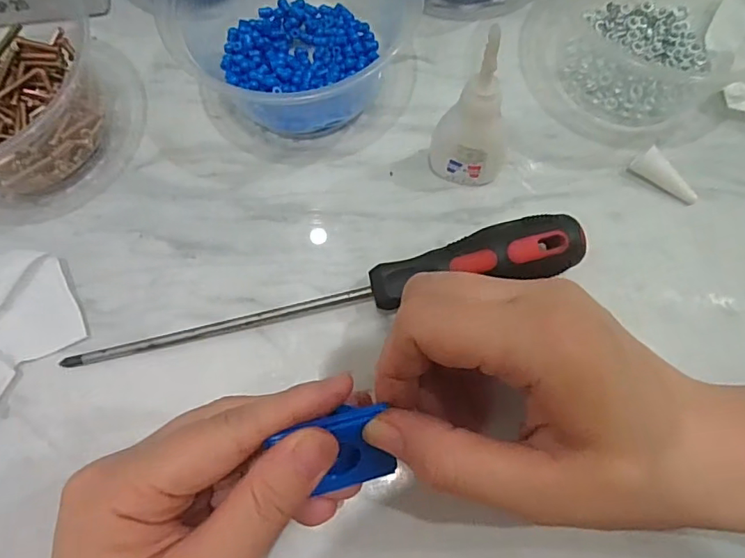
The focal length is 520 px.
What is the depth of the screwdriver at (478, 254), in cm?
23.1
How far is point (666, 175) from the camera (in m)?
0.247
